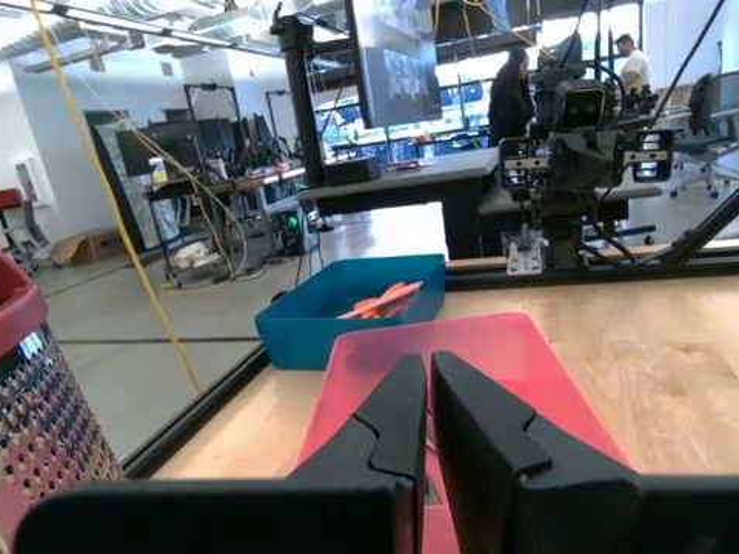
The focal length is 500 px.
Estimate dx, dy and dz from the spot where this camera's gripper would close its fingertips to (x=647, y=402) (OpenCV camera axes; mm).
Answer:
(225, 87, 309)

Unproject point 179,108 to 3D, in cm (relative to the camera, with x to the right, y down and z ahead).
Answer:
(-197.6, -175.1, 520.1)

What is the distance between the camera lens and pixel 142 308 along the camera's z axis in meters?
4.296

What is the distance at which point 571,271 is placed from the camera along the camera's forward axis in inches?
28.45

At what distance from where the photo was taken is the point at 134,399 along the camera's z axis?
8.646ft

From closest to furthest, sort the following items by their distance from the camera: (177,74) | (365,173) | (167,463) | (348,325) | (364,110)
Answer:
(167,463) → (348,325) → (364,110) → (365,173) → (177,74)

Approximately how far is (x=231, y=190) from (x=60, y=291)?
2154 millimetres

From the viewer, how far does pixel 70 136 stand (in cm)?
530.9

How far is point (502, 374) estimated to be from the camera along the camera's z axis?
1.610 feet

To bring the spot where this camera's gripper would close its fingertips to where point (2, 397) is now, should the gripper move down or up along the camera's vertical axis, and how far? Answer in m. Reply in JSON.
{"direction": "down", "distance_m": 0.028}

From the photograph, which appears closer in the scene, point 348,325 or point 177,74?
point 348,325

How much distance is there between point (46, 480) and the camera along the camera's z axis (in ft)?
0.699

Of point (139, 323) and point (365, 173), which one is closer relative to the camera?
point (365, 173)

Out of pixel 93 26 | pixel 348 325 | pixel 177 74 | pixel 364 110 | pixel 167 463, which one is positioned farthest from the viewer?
pixel 177 74

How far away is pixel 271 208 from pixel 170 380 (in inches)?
109.23

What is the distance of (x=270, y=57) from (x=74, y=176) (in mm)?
2465

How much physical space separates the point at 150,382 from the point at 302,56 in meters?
2.232

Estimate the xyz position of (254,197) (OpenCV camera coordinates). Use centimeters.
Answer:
(-120.2, -82.9, 525.4)

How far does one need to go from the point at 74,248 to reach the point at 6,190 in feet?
2.732

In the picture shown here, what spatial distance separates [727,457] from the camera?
340 mm

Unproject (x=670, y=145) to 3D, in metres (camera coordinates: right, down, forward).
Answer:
(0.324, -0.142, 0.531)

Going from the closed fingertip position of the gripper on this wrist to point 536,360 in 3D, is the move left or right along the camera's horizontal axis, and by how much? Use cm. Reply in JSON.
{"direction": "right", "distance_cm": 13.6}

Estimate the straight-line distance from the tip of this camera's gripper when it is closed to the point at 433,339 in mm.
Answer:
389

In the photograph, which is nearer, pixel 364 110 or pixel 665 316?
pixel 665 316

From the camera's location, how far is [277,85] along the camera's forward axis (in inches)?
218.28

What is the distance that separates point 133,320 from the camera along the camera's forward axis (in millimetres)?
3991

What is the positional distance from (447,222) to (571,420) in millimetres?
822
